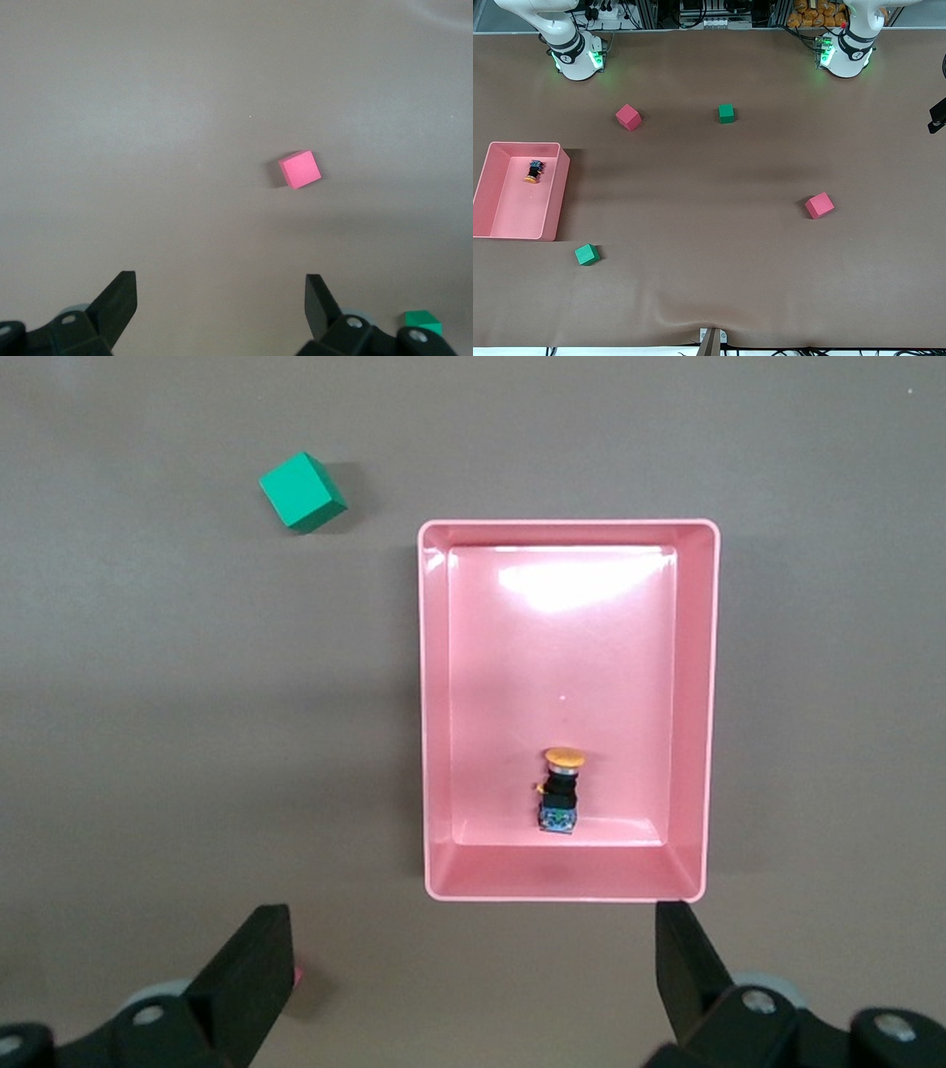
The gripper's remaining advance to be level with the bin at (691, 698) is 39 cm.
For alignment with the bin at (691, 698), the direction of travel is right.
